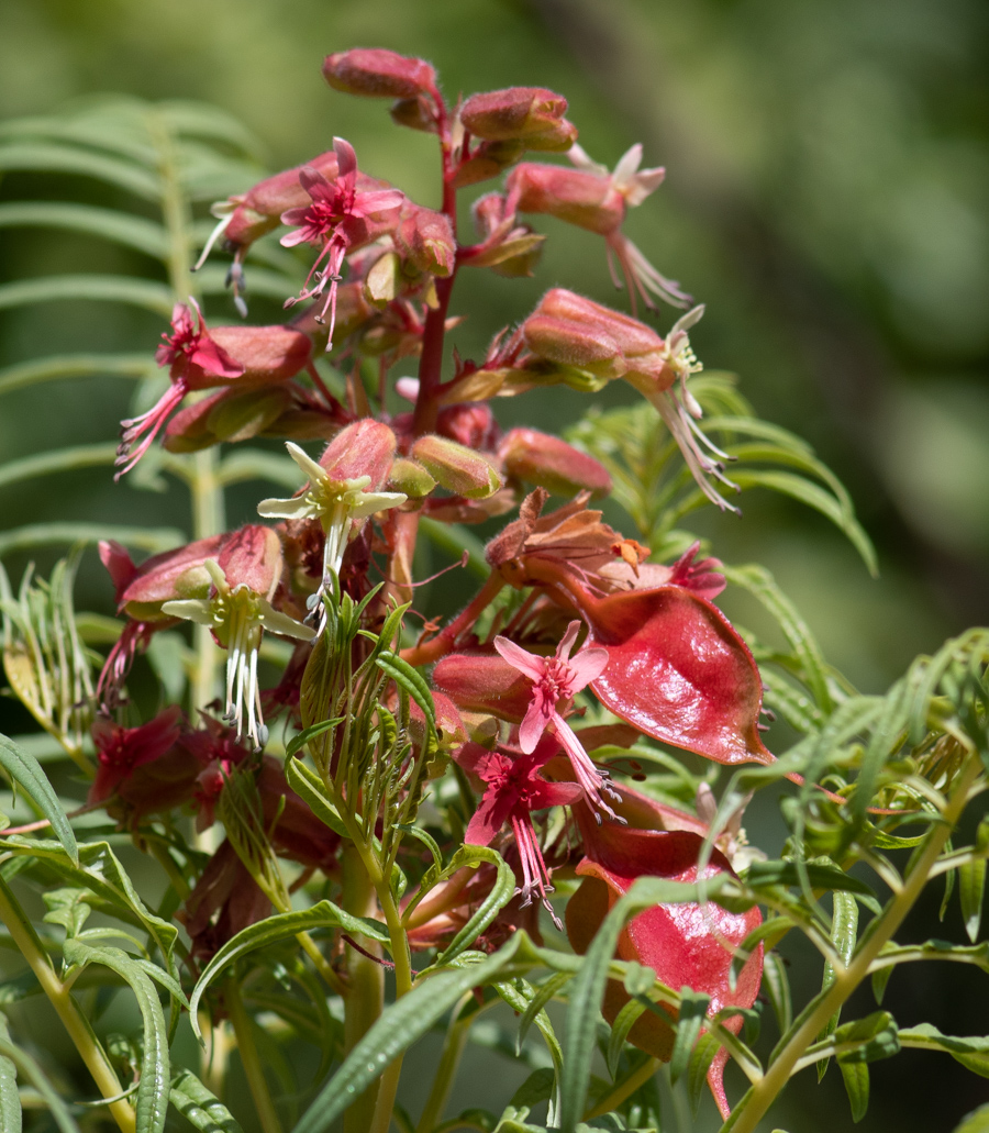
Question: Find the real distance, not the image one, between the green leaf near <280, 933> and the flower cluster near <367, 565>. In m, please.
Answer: 0.047 metres

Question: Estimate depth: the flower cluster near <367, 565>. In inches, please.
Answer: 8.5 inches

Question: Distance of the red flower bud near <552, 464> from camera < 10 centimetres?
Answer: No

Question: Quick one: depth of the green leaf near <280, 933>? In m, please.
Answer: 0.190 metres

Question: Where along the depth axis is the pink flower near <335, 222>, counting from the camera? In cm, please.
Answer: 21.8 centimetres

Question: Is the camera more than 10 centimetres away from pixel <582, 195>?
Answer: Yes

